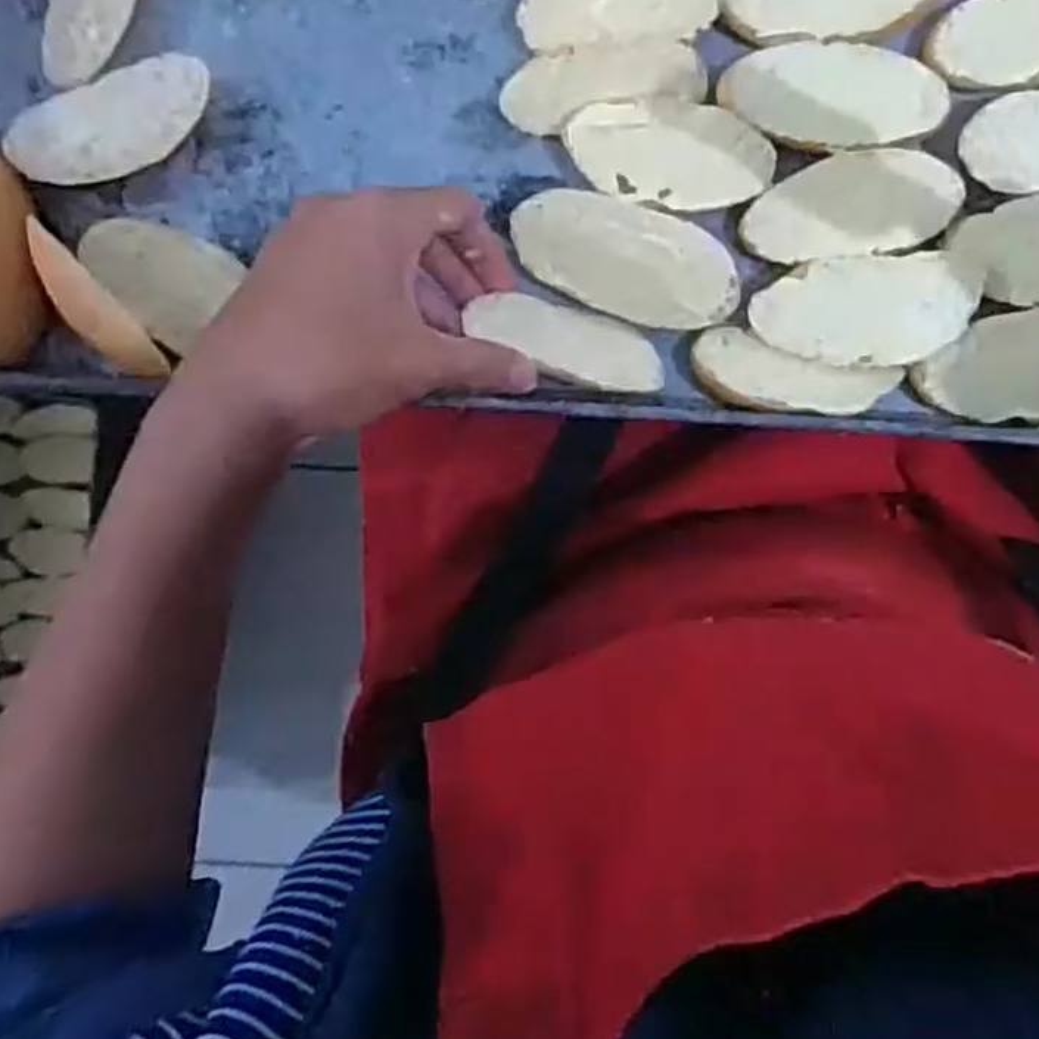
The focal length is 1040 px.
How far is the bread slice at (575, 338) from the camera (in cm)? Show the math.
Edge pixels: (461, 314), (664, 374)
Real size: about 8.4 cm
Size in the image = sqrt((664 - 461)^2 + (374 - 314)^2) = 212 px
Depth = focal length * real size / size in the image = 1040 * 8.4 / 212 = 41.2 cm
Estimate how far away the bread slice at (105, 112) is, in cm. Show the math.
Edge pixels: (7, 160), (211, 74)
Real size: about 9.0 cm
Size in the image = sqrt((211 - 7)^2 + (160 - 74)^2) = 221 px
Depth = focal length * real size / size in the image = 1040 * 9.0 / 221 = 42.4 cm
